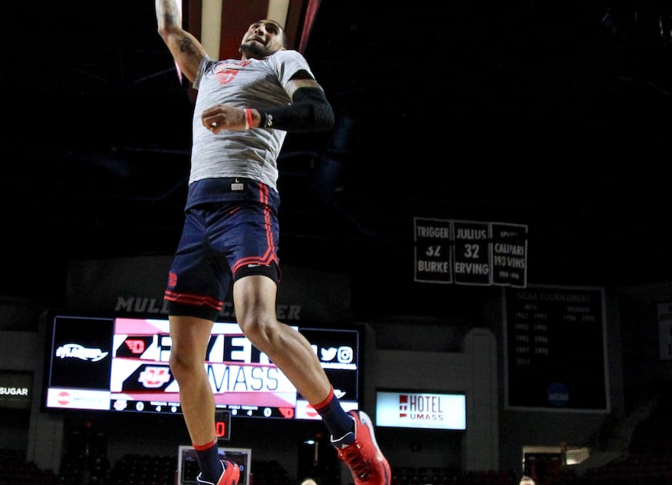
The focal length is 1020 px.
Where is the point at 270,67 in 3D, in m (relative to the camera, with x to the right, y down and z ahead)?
(-0.26, -0.69, 4.02)

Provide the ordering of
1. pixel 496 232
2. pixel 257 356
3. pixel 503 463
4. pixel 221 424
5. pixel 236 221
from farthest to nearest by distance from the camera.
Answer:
pixel 503 463 > pixel 257 356 > pixel 496 232 > pixel 221 424 > pixel 236 221

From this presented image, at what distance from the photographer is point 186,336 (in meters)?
3.80

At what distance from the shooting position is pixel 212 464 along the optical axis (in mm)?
4083

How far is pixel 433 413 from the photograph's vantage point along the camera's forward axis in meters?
26.9

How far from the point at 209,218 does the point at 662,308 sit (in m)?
26.8

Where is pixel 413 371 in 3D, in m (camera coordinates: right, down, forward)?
(2.03, 3.36, 26.96)

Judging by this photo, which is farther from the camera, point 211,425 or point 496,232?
point 496,232

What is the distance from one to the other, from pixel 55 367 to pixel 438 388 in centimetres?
988

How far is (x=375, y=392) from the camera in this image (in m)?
26.8

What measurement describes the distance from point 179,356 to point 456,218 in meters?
19.5

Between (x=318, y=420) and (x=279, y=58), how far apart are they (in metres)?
21.0

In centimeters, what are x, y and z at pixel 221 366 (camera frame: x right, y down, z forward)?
(-261, 282, 2325)

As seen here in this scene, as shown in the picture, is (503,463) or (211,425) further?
(503,463)

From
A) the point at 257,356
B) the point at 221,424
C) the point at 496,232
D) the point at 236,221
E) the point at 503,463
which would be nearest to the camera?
the point at 236,221

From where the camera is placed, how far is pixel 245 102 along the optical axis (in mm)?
3969

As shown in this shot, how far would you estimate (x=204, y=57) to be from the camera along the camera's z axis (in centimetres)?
428

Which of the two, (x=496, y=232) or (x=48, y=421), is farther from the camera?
(x=48, y=421)

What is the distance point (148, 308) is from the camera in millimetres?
25839

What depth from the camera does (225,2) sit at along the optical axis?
23.5ft

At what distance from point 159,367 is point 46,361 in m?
2.76

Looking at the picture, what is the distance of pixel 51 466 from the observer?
25.1 meters

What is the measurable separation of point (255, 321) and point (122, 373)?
67.0ft
